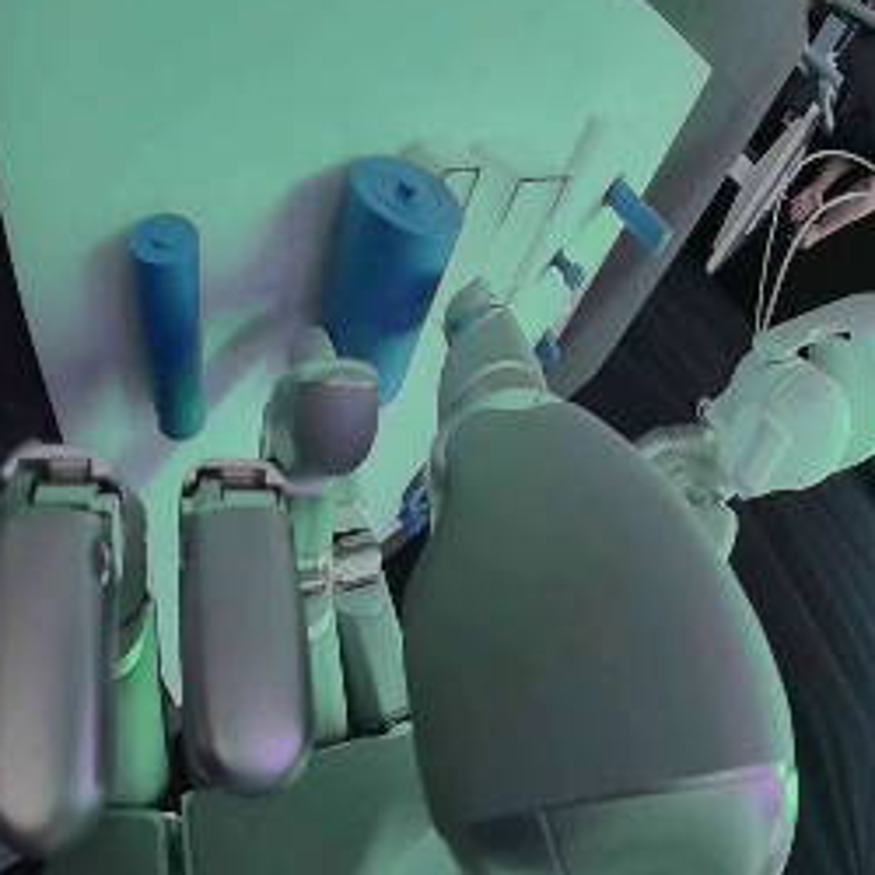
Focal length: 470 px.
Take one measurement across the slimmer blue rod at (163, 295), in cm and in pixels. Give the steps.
Real span ≈ 4.8 cm
Opposite edges: (161, 215), (169, 435)
Span in the image = sqrt((169 - 161)^2 + (435 - 215)^2) = 220 px
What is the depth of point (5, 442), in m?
0.094
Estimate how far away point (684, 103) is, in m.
0.264
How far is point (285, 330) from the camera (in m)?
0.148
